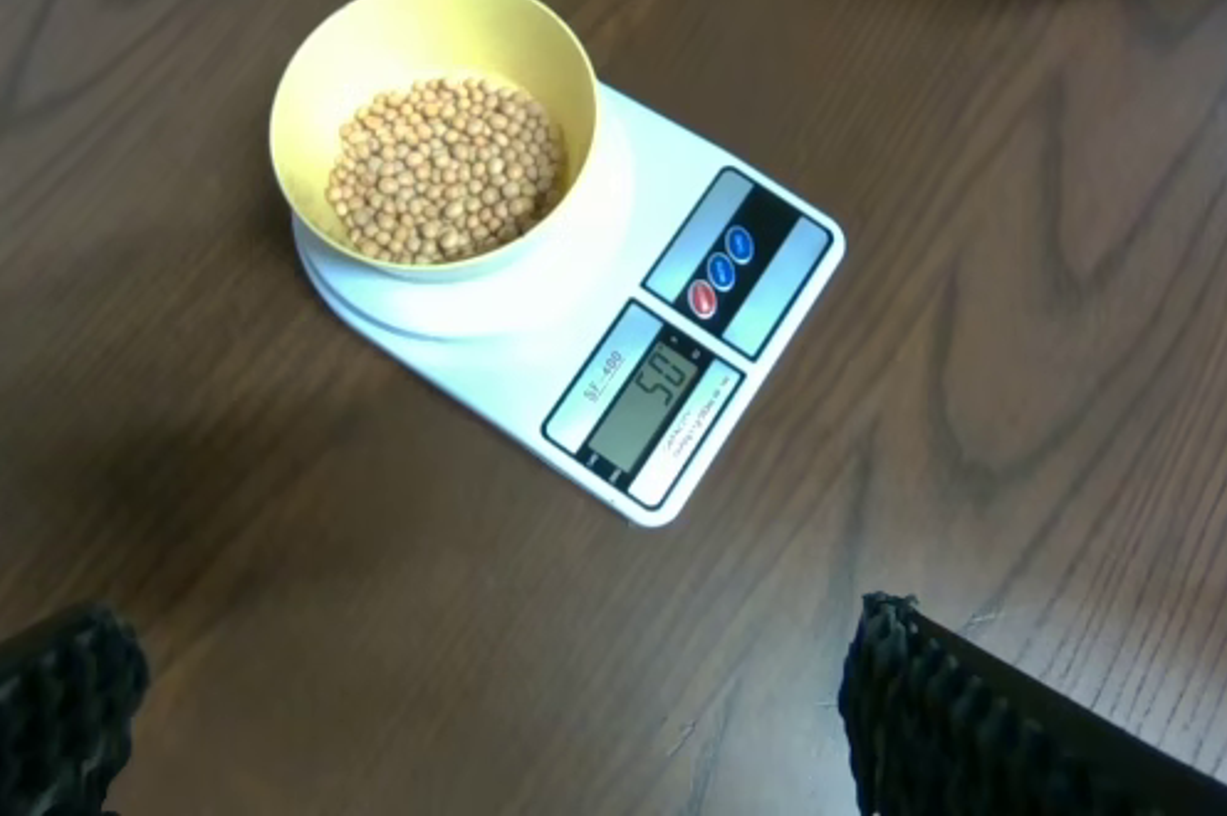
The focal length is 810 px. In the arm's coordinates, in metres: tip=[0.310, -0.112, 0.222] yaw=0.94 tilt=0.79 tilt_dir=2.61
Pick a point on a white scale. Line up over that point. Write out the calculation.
White scale: pixel (604, 344)
Spot straight below the gripper: (550, 649)
Error right in the picture ≈ 0.024 m
Error up in the picture ≈ 0.115 m
Picture right, in the arm's axes = (cos(yaw), sin(yaw)) = (cos(0.94), sin(0.94)) = (0.590, 0.808)
Picture up, in the arm's axes = (-sin(yaw), cos(yaw)) = (-0.808, 0.590)
Move = error right × picture right + error up × picture up = 0.024 × (0.590, 0.808) + 0.115 × (-0.808, 0.590) = (-0.079, 0.087) m
Goal = tip + move = (0.310, -0.112) + (-0.079, 0.087) = (0.231, -0.025) m
Distance to move = √((-0.079)² + 0.087²) = 0.118 m
Lined up to begin with (within 0.02 m)? 0.118 ≥ 0.02, so no
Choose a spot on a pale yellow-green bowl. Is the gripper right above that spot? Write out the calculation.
Pale yellow-green bowl: pixel (439, 25)
Spot straight below the gripper: (550, 649)
Error right in the picture ≈ -0.039 m
Error up in the picture ≈ 0.233 m
Picture right, in the arm's axes = (cos(yaw), sin(yaw)) = (cos(0.94), sin(0.94)) = (0.590, 0.808)
Picture up, in the arm's axes = (-sin(yaw), cos(yaw)) = (-0.808, 0.590)
Move = error right × picture right + error up × picture up = -0.039 × (0.590, 0.808) + 0.233 × (-0.808, 0.590) = (-0.211, 0.106) m
Goal = tip + move = (0.310, -0.112) + (-0.211, 0.106) = (0.099, -0.006) m
Distance to move = √((-0.211)² + 0.106²) = 0.236 m
Lined up (within 0.02 m)? 0.236 ≥ 0.02, so no
